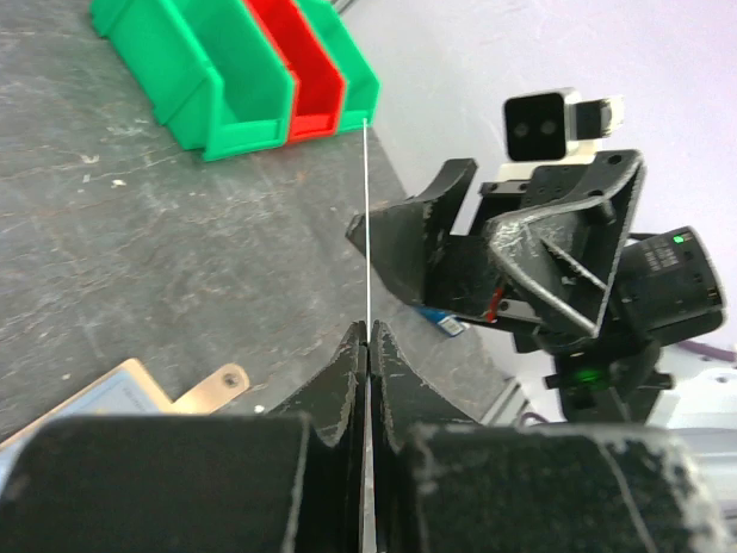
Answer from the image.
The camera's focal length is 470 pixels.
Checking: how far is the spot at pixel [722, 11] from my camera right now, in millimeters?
574
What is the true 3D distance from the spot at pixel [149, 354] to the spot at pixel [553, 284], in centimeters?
25.8
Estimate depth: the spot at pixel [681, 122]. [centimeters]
61.2
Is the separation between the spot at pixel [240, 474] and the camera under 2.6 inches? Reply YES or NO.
YES
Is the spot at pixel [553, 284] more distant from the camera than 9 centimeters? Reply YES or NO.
YES
